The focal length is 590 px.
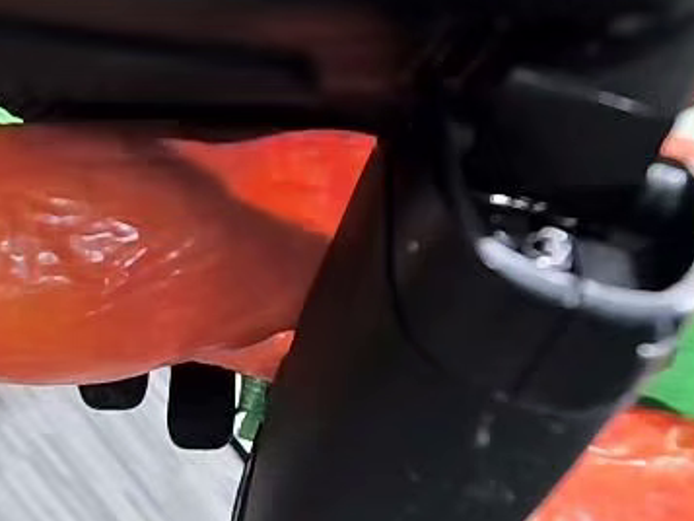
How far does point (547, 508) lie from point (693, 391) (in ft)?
0.12

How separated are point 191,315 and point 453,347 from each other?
38 millimetres

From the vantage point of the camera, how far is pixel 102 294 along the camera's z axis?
7.5 centimetres

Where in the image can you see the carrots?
(88, 269)

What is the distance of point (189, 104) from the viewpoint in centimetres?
7.1

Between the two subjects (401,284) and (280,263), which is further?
(280,263)

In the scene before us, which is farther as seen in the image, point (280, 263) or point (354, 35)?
point (280, 263)

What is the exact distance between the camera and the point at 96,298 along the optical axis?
74mm

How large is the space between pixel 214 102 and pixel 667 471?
0.10 m

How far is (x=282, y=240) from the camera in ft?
0.26

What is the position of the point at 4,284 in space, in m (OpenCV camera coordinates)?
(-0.045, 0.003, 0.072)

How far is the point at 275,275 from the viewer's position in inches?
3.16

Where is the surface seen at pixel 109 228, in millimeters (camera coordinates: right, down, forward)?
(-31, -4, 74)

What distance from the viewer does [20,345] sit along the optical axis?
2.93 inches

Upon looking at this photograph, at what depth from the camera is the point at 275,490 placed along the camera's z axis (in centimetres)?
7.4

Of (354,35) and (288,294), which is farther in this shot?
(288,294)

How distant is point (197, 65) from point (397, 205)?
0.081 ft

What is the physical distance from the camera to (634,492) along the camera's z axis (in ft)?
0.35
